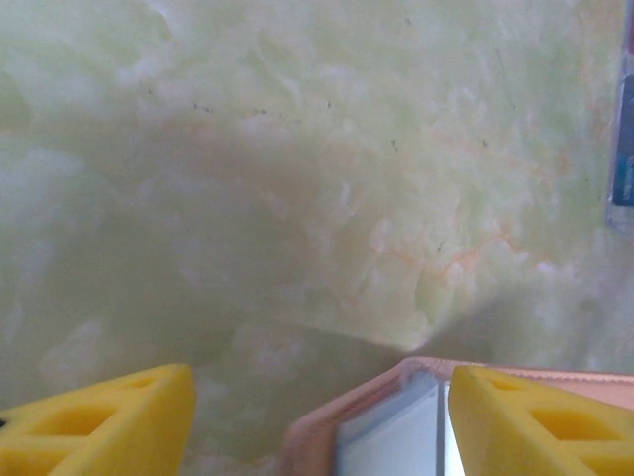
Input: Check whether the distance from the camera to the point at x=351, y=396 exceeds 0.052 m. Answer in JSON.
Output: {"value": true}
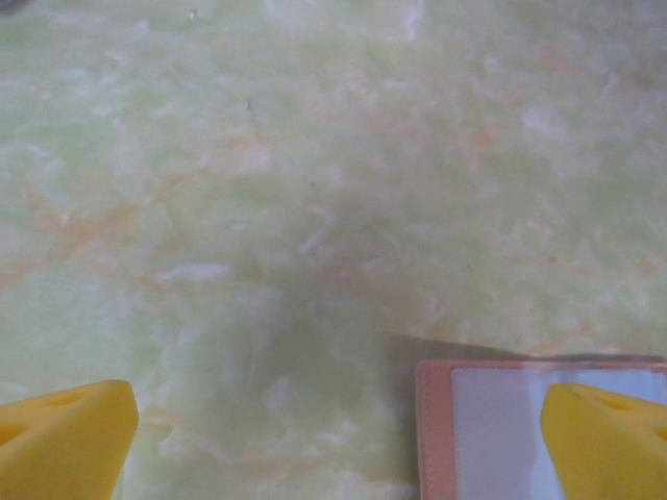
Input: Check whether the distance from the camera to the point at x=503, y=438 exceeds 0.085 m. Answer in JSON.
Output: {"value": true}
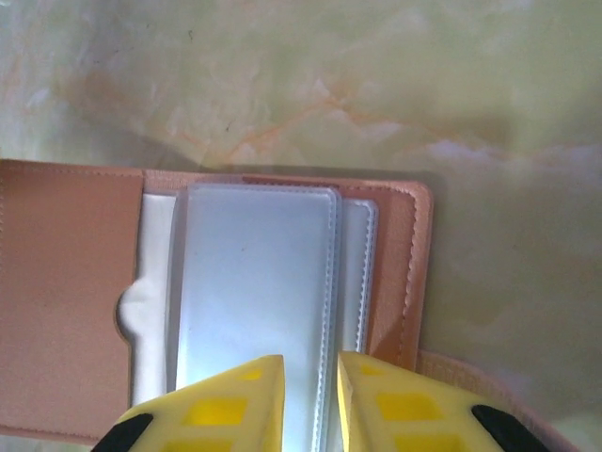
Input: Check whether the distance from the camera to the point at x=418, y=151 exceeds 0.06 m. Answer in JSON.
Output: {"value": true}
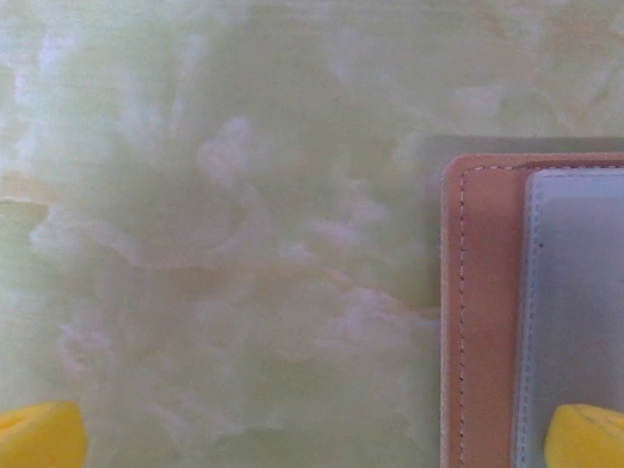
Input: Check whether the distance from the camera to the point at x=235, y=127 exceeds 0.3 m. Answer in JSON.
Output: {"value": false}
